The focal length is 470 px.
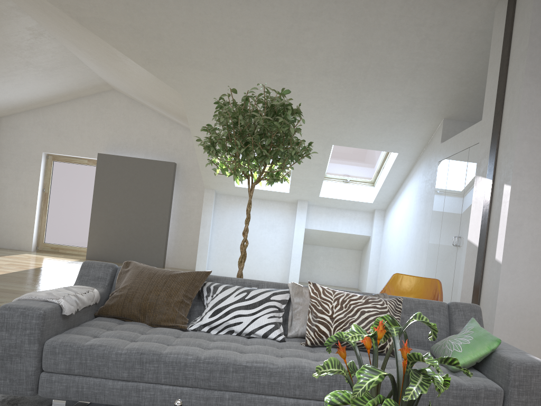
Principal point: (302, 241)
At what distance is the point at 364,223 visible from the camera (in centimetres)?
955

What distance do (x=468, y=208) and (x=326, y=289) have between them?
317cm

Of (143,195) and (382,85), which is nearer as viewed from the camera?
(382,85)

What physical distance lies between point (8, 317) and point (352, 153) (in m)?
6.85

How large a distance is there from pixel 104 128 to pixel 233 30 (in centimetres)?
590

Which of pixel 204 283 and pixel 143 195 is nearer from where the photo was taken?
pixel 204 283

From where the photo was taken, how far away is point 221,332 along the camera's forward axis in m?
2.57

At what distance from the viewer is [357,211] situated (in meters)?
9.54

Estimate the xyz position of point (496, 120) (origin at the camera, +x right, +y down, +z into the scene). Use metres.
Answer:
(1.81, -1.13, 4.37)

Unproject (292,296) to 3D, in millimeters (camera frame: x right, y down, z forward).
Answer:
(-63, 330, 2824)

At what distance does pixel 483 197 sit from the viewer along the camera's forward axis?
14.8 feet

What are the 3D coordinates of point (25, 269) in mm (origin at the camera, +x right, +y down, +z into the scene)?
(-4276, 422, 7216)

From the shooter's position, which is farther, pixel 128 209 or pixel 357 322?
pixel 128 209

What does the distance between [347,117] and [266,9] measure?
206cm

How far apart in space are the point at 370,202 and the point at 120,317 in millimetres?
7046

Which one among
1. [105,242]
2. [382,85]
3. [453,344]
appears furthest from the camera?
[105,242]

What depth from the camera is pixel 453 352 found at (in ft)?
7.93

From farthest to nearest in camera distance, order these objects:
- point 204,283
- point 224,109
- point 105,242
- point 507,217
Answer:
point 105,242, point 507,217, point 224,109, point 204,283

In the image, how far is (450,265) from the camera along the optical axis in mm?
5581

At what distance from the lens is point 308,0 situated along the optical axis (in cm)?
490

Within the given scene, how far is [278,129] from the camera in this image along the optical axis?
3.00 m

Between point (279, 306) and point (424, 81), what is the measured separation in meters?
4.26

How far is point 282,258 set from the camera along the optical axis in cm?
949
